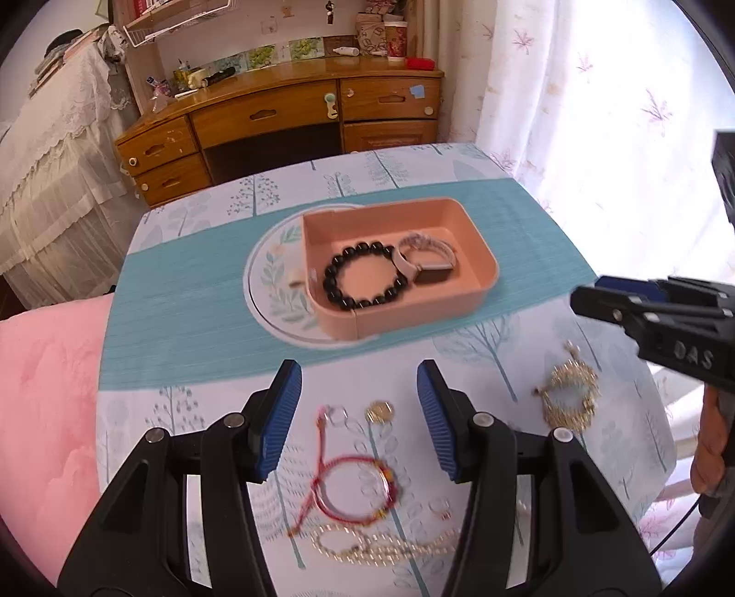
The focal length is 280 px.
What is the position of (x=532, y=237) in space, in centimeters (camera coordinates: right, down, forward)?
(23.3, -6.9, 32.9)

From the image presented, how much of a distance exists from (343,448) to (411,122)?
0.968 metres

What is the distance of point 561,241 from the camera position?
1.065 feet

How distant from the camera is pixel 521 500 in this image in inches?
6.26

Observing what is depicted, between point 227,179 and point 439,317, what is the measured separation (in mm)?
985

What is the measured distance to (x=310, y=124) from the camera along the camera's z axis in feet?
2.651

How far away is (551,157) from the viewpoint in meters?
0.435

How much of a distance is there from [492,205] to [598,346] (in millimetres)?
244

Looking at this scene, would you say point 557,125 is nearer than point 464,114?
Yes

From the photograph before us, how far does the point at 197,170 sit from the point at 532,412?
44.46 inches

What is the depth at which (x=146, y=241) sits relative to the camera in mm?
364

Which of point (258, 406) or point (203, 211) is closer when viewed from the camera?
point (258, 406)

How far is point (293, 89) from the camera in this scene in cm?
69.5

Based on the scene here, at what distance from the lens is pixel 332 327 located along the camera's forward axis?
0.794 feet

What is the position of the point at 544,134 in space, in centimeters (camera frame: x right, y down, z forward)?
(36.8, -30.9, 41.4)

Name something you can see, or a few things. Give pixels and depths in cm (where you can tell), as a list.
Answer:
- black bead bracelet (362, 276)
- red cord bracelet (353, 489)
- pink tray (477, 239): 27.2 cm
- pale watch band (426, 262)

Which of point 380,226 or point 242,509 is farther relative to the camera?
point 380,226

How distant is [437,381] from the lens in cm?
9.9
